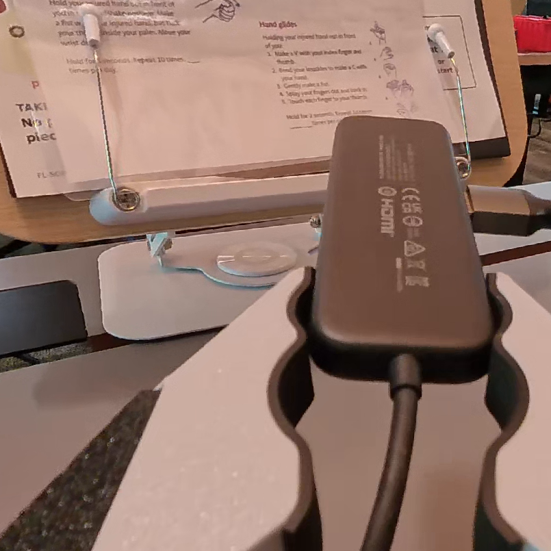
(1) Between the surface at column 352, row 215 and the surface at column 251, row 123, what's the distance (centimetres)? Format: JSON
Solution: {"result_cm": 18.4}
(2) Taking the surface at column 352, row 215 as the closer one, how much farther is the surface at column 220, row 284 (centimetres)? Format: JSON
Solution: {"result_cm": 29.0}
(3) How much farther than the surface at column 53, row 540 is the surface at column 251, row 123 from the camera (centimetres)? Format: JSON
Solution: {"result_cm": 23.9}
(4) Tell me the distance from the viewpoint to the surface at column 369, row 148. Use centimetres. Format: JSON
Solution: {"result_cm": 17.4}
(5) Compute the norm of the vector from the surface at column 220, row 284 to the surface at column 53, row 540. Use centimetres. Format: JSON
Solution: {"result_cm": 36.0}
